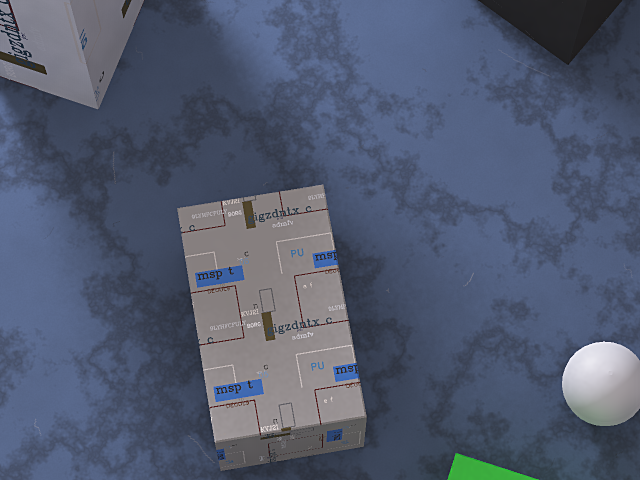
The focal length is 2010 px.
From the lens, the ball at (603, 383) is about 39 in away.
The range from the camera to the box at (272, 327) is 39 in.
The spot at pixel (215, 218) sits 39 in from the camera.
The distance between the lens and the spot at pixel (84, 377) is 41 in.
